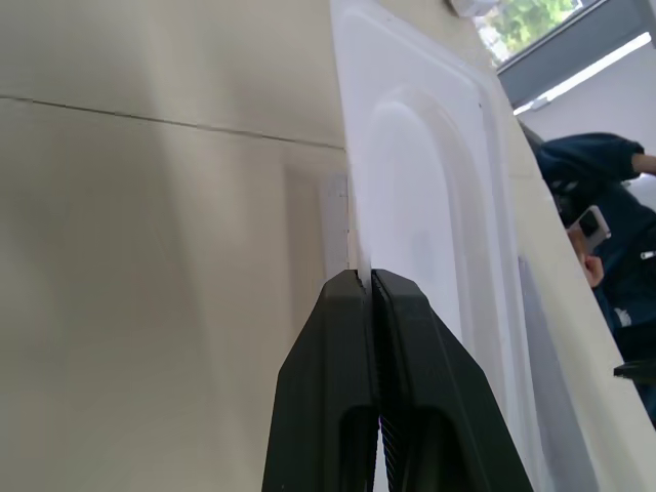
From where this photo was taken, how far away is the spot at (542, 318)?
33.7 centimeters or so.
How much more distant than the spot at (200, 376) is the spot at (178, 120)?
Depth difference is 3.1 centimeters.
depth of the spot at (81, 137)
That's 13.4 centimeters.
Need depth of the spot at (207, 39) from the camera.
Maybe 18.8 centimeters.
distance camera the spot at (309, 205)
Around 19.6 centimeters.
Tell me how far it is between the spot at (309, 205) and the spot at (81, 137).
Roughly 9.8 centimeters in a straight line.
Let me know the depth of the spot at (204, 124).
17.1 centimeters from the camera.
